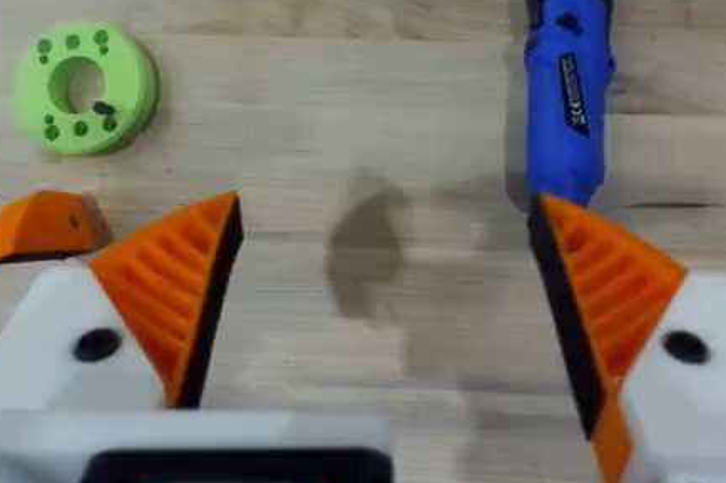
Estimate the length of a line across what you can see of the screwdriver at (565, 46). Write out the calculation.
True span: about 5.1 cm
Edge pixels: (526, 46), (611, 46)
Apparent span = 611 - 526 = 85 px
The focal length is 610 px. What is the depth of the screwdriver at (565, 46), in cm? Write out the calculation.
Depth = focal length * true span / apparent span = 610 * 5.1 / 85 = 36.6 cm
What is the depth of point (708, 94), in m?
0.401
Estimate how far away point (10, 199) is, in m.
0.413
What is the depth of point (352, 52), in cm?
41.2
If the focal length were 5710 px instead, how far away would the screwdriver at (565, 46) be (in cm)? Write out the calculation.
Depth = focal length * true span / apparent span = 5710 * 5.1 / 85 = 342.6 cm
